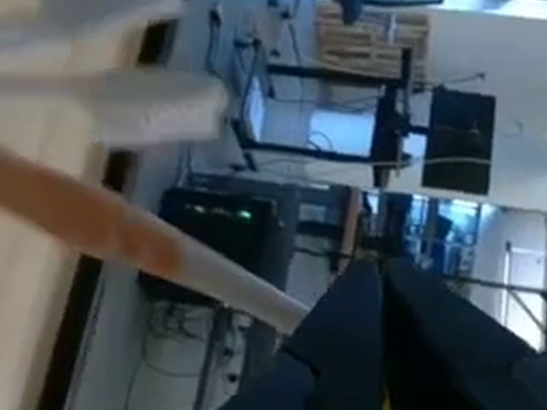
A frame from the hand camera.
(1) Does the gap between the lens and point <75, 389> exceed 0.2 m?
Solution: Yes
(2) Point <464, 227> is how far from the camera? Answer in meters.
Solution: 4.43 m
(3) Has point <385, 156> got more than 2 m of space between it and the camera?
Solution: Yes
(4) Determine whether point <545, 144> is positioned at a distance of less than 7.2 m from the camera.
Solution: Yes
